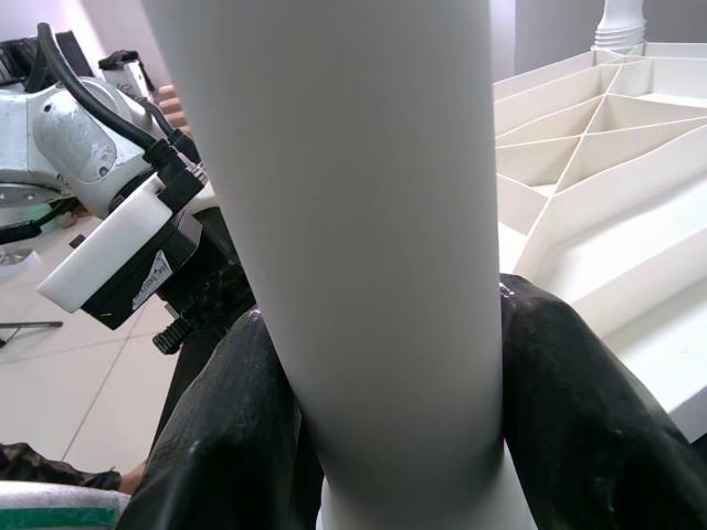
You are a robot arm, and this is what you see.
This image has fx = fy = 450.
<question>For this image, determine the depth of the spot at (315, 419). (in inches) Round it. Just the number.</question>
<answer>3</answer>
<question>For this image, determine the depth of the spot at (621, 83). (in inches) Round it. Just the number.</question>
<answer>18</answer>
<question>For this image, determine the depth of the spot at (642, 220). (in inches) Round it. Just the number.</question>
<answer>10</answer>
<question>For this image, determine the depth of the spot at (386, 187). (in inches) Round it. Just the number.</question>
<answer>2</answer>
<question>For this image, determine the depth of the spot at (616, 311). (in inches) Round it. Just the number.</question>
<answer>7</answer>
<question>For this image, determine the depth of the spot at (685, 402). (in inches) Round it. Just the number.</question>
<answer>6</answer>
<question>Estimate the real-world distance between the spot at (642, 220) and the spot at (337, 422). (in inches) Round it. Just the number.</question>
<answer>10</answer>
